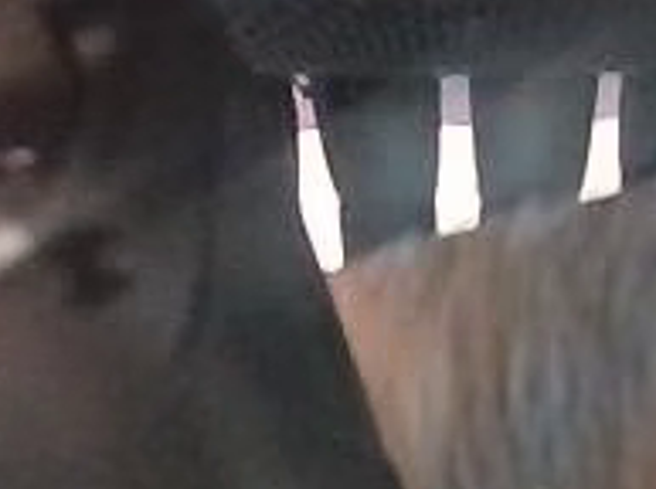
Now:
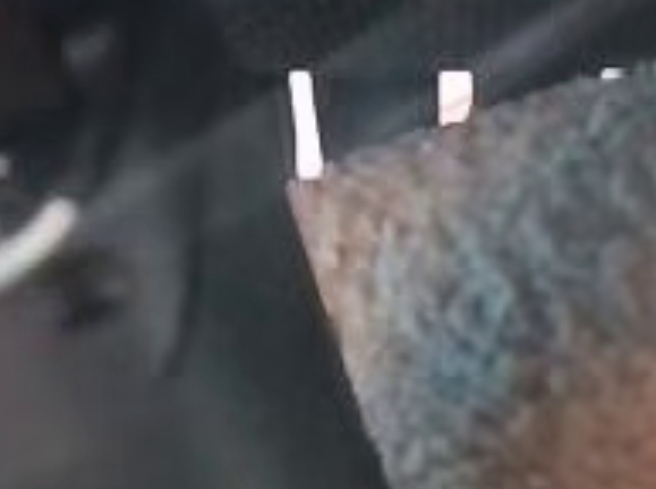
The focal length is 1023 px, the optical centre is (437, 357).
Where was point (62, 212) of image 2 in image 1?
moved
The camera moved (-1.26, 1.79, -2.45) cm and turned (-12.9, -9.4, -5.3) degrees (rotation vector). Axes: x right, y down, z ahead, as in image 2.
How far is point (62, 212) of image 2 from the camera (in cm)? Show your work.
Same point in image 1: it moved, so can't triangulate
Depth by eye ≈ 5.8 cm
